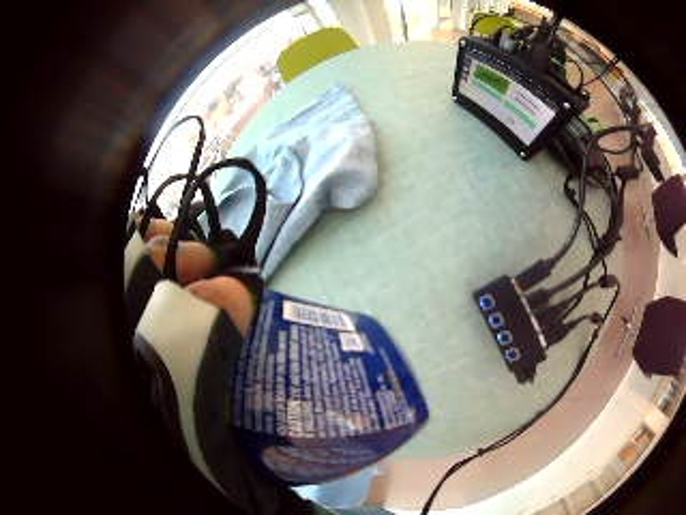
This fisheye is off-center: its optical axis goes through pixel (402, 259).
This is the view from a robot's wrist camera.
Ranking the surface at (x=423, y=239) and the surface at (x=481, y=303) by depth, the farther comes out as the surface at (x=423, y=239).
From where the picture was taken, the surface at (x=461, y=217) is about 16 cm away.
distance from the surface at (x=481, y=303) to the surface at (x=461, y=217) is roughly 8 cm
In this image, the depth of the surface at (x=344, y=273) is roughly 18 cm.
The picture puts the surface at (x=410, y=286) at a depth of 17 cm.
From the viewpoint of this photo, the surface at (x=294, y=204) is 15 cm away.
